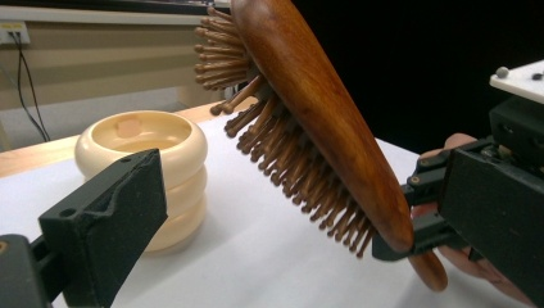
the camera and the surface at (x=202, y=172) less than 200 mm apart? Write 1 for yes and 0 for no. 0
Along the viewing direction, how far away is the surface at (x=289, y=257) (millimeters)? Around 259 mm
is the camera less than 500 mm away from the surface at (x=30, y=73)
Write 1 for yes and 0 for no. 0
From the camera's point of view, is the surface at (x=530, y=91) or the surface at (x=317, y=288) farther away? The surface at (x=317, y=288)
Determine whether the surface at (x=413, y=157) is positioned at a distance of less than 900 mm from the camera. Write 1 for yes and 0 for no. 1
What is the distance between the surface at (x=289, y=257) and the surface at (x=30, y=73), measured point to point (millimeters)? Around 1446 mm
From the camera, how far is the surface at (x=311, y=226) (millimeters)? Around 297 mm
